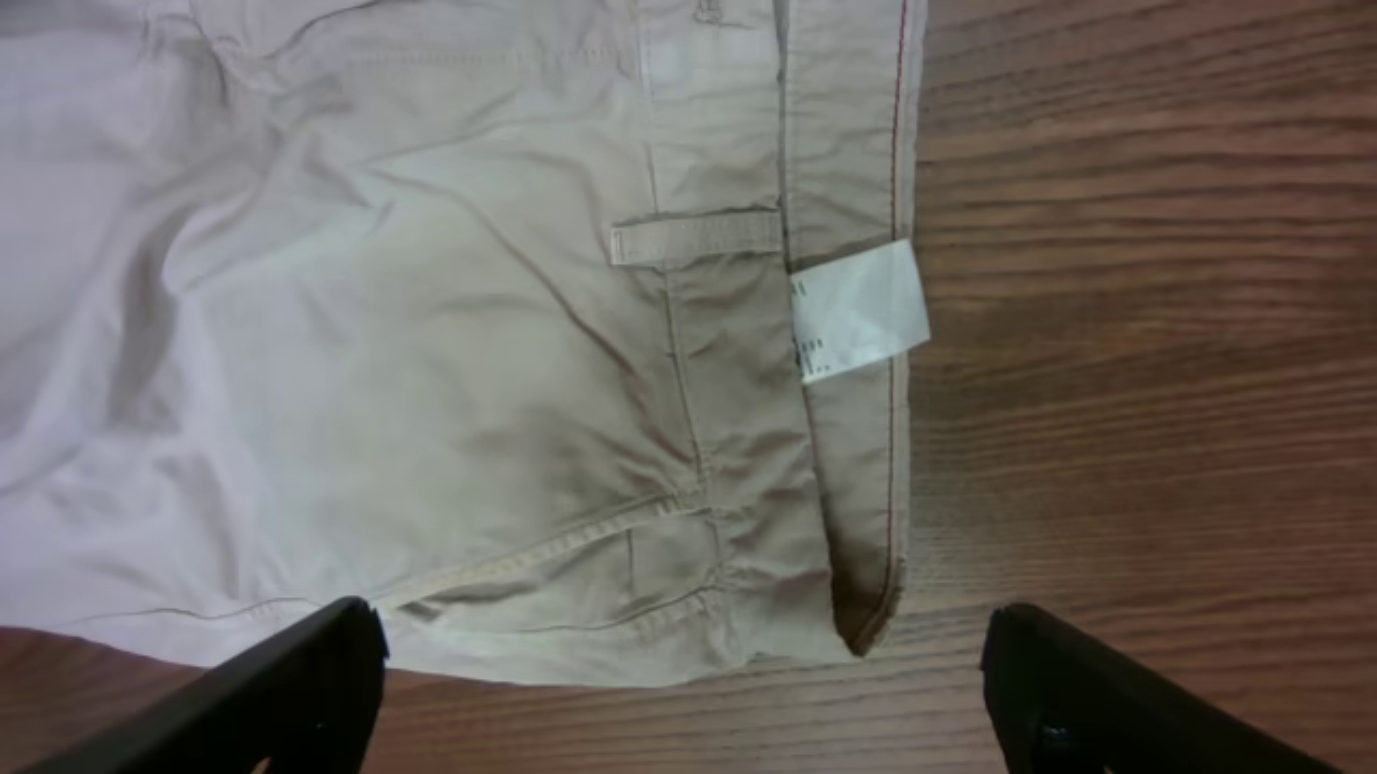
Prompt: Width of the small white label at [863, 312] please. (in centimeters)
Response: 4.3 cm.

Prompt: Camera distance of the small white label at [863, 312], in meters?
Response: 0.232 m.

